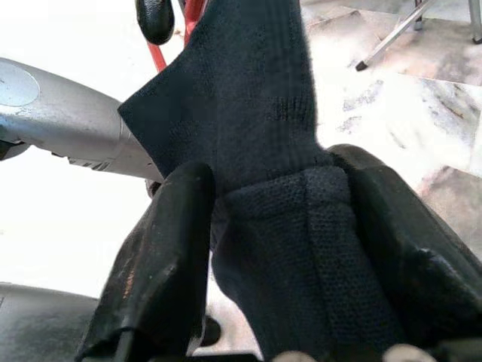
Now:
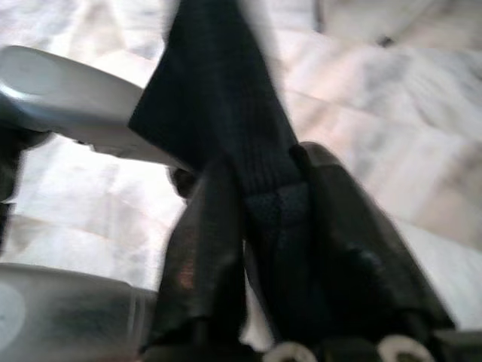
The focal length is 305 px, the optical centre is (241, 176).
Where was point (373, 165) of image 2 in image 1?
hidden
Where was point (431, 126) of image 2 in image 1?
[401, 149]
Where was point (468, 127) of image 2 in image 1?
[435, 151]
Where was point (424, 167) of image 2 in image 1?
hidden
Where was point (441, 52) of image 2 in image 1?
[411, 78]
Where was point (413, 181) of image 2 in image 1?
hidden
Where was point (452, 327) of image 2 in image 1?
on the gripper
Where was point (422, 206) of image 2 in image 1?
hidden
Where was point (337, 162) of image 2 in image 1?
on the gripper
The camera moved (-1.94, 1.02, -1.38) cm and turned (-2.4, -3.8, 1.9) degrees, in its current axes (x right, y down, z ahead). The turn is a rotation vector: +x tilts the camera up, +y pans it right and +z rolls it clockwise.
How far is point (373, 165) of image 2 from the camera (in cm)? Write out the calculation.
Same point in image 1: hidden, so can't triangulate
Depth ≈ 89.6 cm
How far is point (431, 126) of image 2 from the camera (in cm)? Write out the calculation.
Same point in image 1: (401, 149)
Lens distortion: small
Without the rotation = (401, 149) rotated by (2.4, 3.8, -1.9) degrees = (427, 129)
Shift in x = 427 - 431 = -4 px, too small to triangulate
Depth ≈ 90.7 cm
